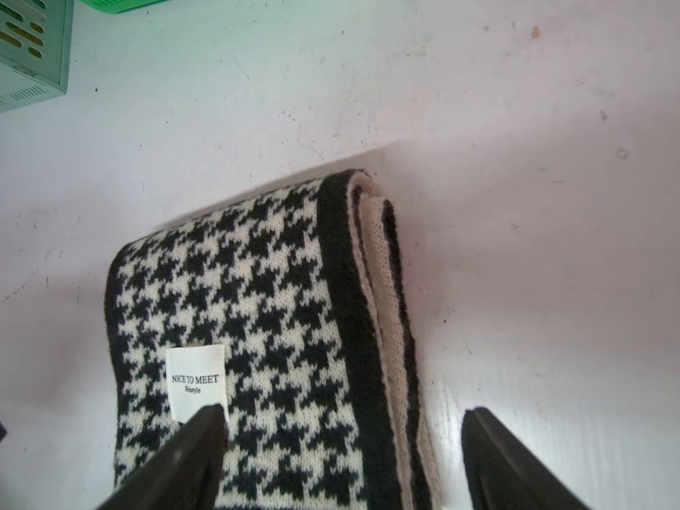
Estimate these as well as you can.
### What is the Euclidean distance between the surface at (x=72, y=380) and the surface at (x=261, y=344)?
Roughly 25.4 centimetres

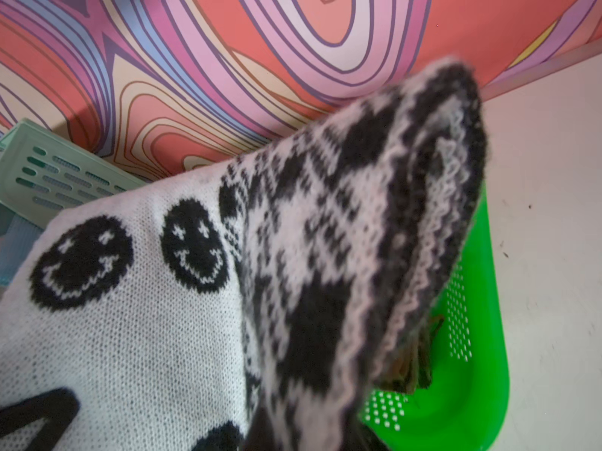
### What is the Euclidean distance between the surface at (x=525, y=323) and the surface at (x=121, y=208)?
Roughly 37.9 centimetres

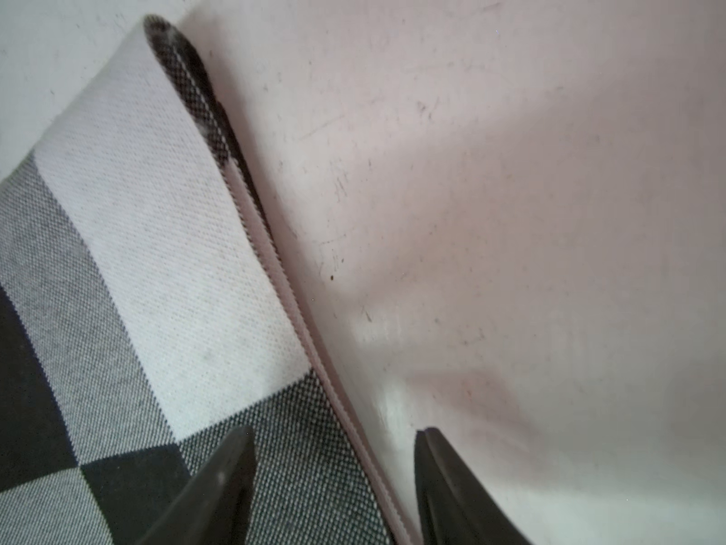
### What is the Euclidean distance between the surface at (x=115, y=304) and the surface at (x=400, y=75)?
Roughly 13.3 centimetres

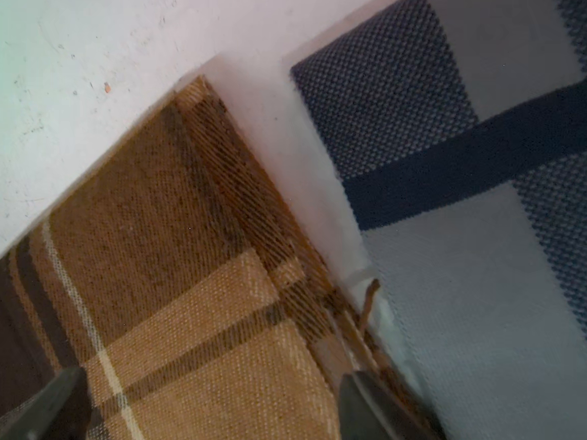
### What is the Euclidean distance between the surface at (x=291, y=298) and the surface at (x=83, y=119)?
Roughly 17.0 centimetres

